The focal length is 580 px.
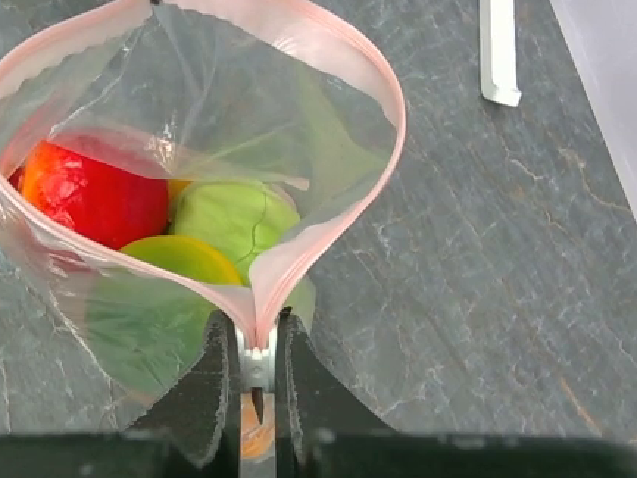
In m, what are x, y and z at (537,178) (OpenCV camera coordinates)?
(0.222, -0.061, 0.607)

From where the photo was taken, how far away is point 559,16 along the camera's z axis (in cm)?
66.7

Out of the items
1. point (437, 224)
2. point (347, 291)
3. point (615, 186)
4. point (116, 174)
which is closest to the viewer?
point (116, 174)

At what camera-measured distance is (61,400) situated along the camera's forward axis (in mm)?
400

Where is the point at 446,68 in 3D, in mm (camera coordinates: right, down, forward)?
(128, -172, 595)

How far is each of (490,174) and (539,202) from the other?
61 mm

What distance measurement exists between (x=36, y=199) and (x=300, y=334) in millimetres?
191

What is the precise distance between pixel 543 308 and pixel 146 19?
1.576ft

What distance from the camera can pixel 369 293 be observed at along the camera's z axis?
20.07 inches

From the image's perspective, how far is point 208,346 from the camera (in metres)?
0.12

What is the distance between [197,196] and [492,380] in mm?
366

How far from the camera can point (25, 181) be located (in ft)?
0.87

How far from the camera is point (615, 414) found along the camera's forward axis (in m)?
0.58

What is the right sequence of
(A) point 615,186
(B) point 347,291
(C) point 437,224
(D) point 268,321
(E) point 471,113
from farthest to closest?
(A) point 615,186 > (E) point 471,113 > (C) point 437,224 > (B) point 347,291 > (D) point 268,321

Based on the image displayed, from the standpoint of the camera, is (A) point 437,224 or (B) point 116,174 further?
(A) point 437,224

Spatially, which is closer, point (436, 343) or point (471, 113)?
point (436, 343)

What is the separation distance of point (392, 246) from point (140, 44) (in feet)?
1.11

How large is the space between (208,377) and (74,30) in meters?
0.17

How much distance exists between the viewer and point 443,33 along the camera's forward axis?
0.60 metres

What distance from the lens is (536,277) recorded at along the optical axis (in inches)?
22.83

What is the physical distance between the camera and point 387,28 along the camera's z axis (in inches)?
22.77

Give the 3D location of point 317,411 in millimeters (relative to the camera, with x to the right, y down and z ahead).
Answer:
(0, 26, 86)

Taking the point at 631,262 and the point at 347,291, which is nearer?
the point at 347,291
